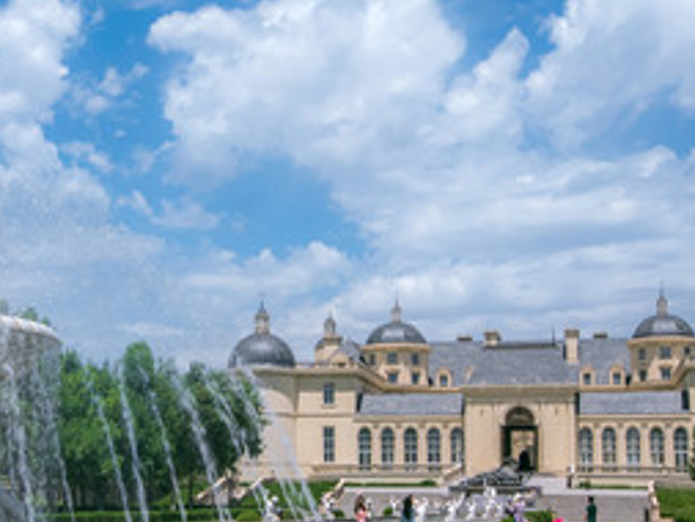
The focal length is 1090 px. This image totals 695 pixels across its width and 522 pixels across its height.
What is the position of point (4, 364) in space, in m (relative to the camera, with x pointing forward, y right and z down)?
(12.10, -3.81, 1.15)

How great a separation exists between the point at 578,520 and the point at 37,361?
131 ft

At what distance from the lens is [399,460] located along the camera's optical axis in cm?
7814

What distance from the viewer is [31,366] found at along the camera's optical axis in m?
12.5

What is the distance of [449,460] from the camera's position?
252 ft

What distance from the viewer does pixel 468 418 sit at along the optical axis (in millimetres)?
76106

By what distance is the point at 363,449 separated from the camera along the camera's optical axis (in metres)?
78.9

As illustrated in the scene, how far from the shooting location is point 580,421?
75942 mm

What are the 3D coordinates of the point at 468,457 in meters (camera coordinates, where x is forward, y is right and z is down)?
(75.47, 8.41, 13.72)

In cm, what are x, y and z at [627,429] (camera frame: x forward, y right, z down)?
(7540, 1947, 1179)

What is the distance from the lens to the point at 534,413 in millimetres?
75923

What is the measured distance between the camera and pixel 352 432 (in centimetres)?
7906

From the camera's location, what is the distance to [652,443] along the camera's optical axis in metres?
75.0
